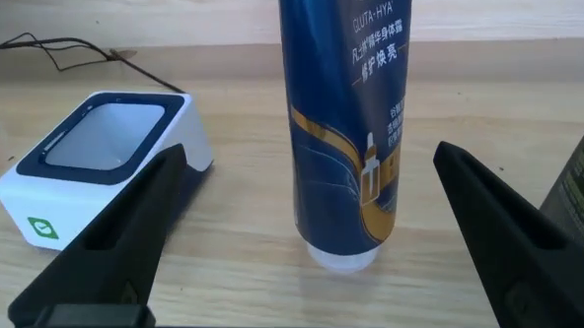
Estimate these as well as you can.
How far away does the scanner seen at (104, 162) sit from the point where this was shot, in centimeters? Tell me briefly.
The z-distance from the camera to the scanner seen at (104, 162) is 25 cm.

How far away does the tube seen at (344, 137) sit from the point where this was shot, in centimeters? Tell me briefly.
The z-distance from the camera to the tube seen at (344, 137) is 12 cm.

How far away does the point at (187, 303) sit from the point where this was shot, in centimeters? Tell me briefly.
The z-distance from the camera to the point at (187, 303) is 19 cm.

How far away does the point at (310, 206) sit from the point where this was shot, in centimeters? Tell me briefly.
The z-distance from the camera to the point at (310, 206) is 15 cm.

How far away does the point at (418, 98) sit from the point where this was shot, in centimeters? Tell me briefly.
The z-distance from the camera to the point at (418, 98) is 36 cm.

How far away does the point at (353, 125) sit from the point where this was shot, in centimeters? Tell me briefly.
The z-distance from the camera to the point at (353, 125) is 12 cm.

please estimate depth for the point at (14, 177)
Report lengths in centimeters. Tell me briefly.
In this image, the depth of the point at (14, 177) is roughly 20 cm.

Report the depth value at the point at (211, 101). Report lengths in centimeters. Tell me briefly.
Looking through the camera, the point at (211, 101) is about 40 cm away.

